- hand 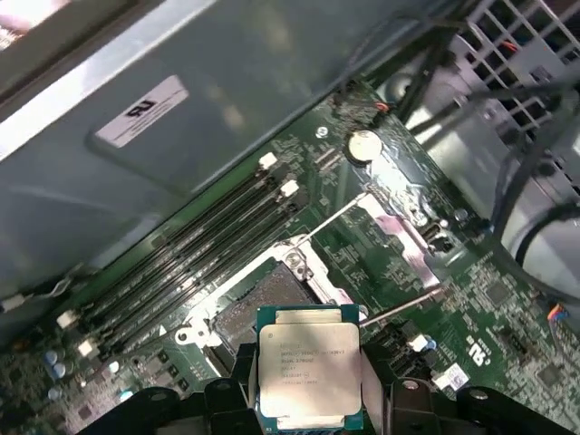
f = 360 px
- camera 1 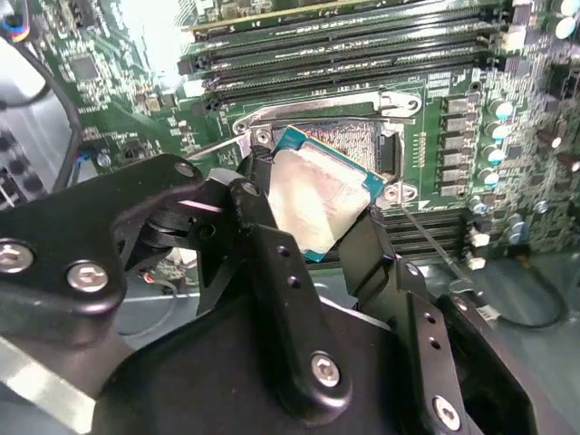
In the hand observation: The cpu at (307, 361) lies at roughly 15.2 cm from the camera.
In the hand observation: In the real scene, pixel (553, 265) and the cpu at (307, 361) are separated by 19.0 cm, point to point.
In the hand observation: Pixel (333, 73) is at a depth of 20.8 cm.
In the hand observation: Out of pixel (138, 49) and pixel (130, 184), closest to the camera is pixel (138, 49).
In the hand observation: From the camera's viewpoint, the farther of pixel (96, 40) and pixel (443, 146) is pixel (443, 146).
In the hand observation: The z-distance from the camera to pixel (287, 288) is 21.6 cm.
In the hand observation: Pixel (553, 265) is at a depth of 23.5 cm.
